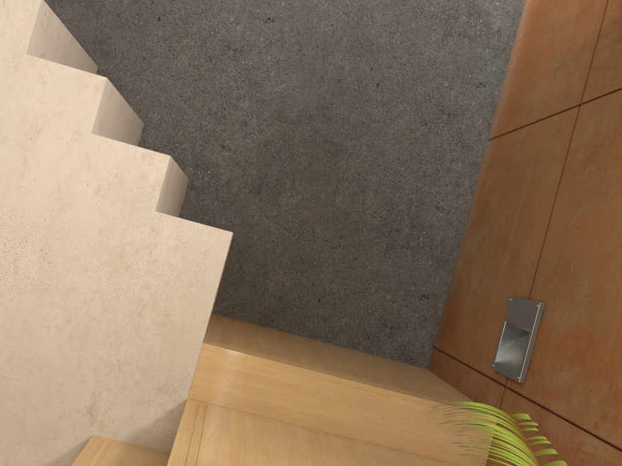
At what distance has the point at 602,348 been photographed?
5.49 ft

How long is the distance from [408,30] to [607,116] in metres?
1.19

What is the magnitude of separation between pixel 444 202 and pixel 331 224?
20.7 inches

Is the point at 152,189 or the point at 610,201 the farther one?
the point at 152,189

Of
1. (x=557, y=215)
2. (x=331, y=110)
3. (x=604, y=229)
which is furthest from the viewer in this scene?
(x=331, y=110)

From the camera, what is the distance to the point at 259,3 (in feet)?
9.32

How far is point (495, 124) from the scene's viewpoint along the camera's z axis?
2.91 meters

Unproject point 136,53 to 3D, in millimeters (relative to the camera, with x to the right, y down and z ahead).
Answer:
(-755, -775, 2776)

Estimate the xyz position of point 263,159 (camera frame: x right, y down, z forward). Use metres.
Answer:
(-0.21, -0.32, 2.83)

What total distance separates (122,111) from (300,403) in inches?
47.6

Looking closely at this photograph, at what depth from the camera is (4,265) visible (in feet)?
6.37

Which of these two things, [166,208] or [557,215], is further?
[166,208]

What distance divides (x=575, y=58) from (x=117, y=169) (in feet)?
5.32

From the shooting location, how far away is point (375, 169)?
289cm

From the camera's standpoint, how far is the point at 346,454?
1865 millimetres

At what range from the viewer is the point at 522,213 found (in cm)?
238

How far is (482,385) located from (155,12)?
80.2 inches

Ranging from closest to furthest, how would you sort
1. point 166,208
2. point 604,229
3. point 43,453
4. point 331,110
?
point 604,229 < point 43,453 < point 166,208 < point 331,110

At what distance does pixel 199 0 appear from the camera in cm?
281

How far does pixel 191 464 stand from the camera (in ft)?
4.77

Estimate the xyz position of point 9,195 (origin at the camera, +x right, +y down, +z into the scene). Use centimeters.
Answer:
(-92, -11, 195)

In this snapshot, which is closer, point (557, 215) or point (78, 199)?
point (78, 199)

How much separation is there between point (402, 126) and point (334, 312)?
2.93 ft
